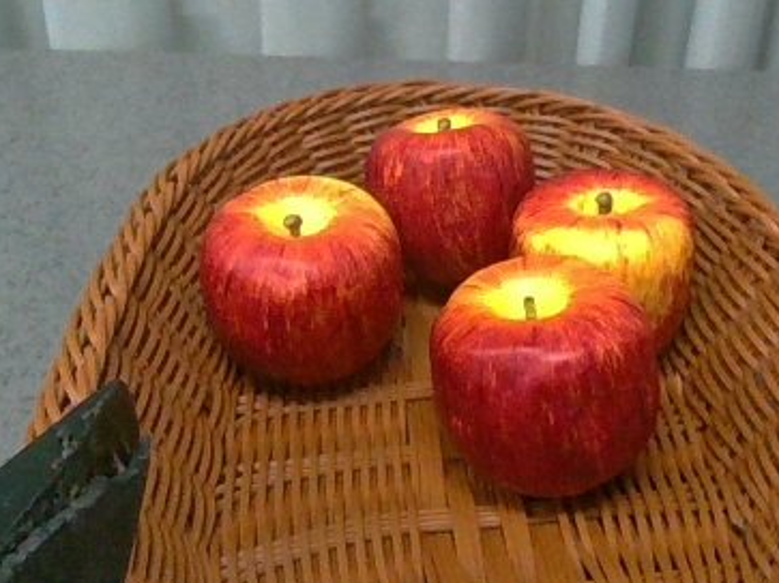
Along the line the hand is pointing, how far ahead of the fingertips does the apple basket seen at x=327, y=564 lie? Around 0.086 m forward.
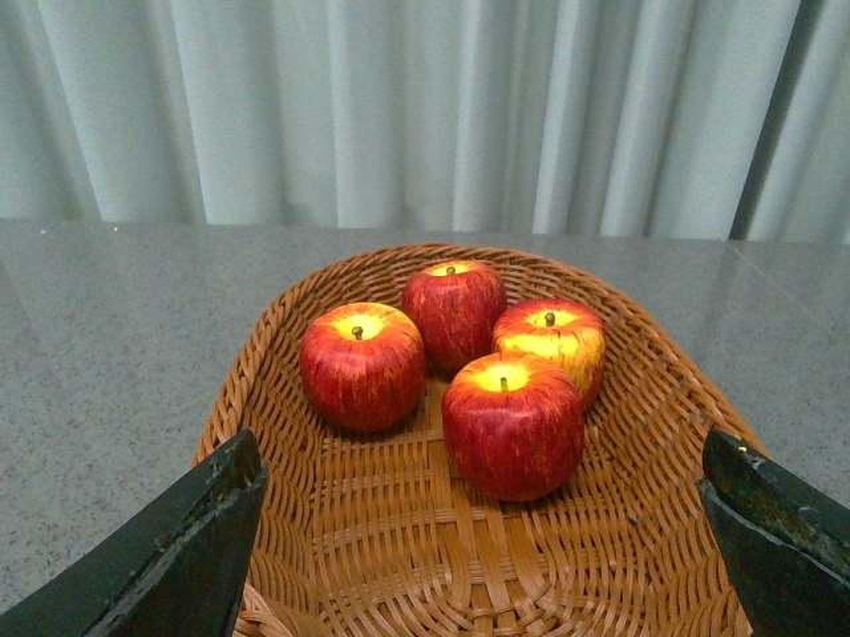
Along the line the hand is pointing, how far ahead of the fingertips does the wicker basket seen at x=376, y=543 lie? Around 0.086 m forward.
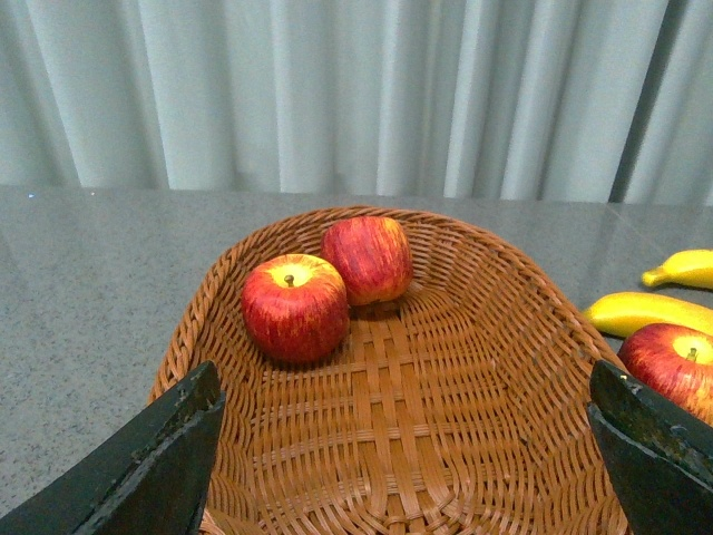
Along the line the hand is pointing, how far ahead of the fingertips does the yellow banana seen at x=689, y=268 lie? Around 0.287 m forward.
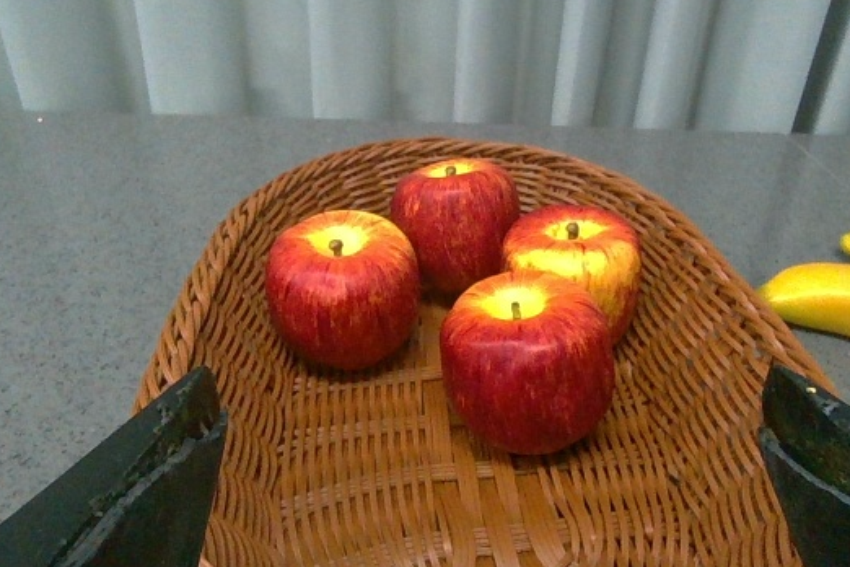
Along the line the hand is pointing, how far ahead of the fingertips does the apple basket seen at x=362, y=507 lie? Around 0.085 m forward.
